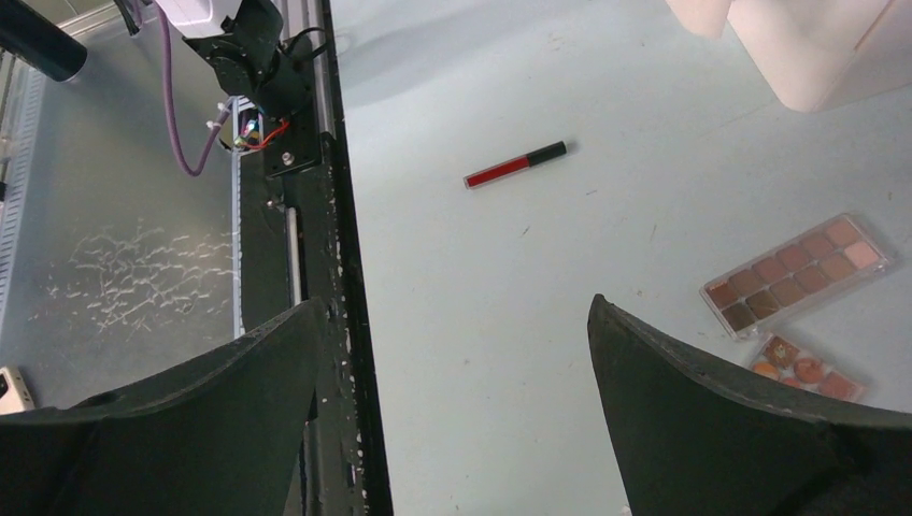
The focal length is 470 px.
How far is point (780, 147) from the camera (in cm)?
40.6
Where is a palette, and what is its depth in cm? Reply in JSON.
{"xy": [830, 257], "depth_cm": 36.6}
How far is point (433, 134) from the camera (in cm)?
50.3
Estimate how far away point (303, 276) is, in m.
0.487
